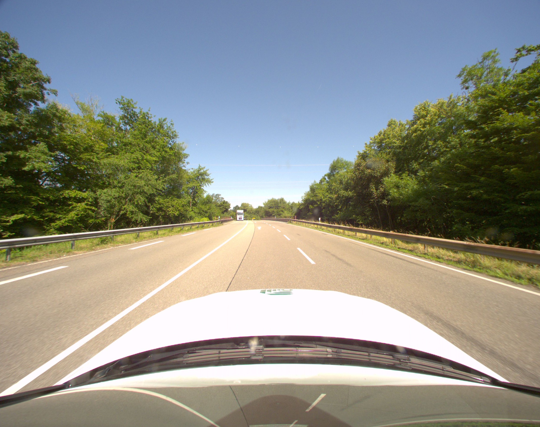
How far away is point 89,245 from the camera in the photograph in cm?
1075

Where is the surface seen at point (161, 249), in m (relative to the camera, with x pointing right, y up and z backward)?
(-5.06, -1.64, -9.14)

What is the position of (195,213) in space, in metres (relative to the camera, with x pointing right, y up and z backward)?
(-16.39, -0.28, -42.11)

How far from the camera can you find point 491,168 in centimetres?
812

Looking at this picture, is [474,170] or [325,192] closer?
[474,170]

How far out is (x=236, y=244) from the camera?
1050 centimetres

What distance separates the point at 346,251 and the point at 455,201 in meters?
5.48

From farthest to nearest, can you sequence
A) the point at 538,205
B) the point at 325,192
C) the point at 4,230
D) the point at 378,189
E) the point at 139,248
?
1. the point at 325,192
2. the point at 378,189
3. the point at 4,230
4. the point at 139,248
5. the point at 538,205

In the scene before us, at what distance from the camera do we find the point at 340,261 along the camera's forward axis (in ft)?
20.8

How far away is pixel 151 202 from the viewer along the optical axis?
2184cm

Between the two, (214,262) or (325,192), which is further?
(325,192)

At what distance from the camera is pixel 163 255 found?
24.9 ft

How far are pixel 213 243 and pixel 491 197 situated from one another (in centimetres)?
1255

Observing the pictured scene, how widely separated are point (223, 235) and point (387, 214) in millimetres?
15910

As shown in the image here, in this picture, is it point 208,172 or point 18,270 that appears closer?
point 18,270

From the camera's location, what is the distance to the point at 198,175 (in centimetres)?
4259

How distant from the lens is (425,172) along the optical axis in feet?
48.0

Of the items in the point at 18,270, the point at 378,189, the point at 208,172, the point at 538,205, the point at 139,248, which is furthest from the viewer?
the point at 208,172

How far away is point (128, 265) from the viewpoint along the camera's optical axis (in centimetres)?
618

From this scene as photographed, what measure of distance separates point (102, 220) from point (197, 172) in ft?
86.6

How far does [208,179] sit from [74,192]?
2862 centimetres

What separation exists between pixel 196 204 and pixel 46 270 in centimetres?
3883

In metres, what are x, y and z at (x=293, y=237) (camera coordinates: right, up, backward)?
(1.25, -1.64, -13.17)
